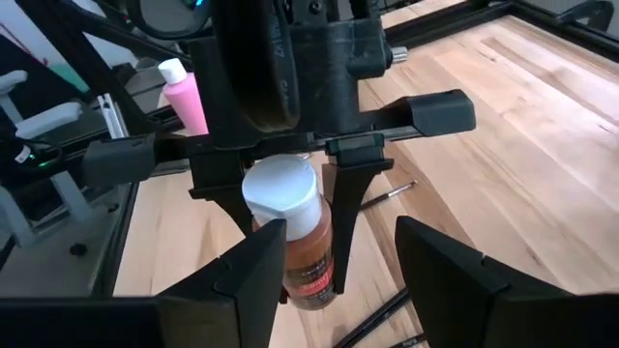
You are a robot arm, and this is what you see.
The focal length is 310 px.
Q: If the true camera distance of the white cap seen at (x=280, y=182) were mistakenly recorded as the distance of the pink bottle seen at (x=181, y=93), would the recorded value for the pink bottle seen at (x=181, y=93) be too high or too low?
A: Too low.
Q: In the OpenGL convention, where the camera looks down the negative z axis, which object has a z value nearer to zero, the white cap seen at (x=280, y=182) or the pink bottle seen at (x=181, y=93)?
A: The white cap.
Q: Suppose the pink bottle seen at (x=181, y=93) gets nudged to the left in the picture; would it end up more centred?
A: No.
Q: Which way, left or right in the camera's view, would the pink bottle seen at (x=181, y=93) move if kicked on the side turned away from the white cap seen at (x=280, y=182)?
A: Right.
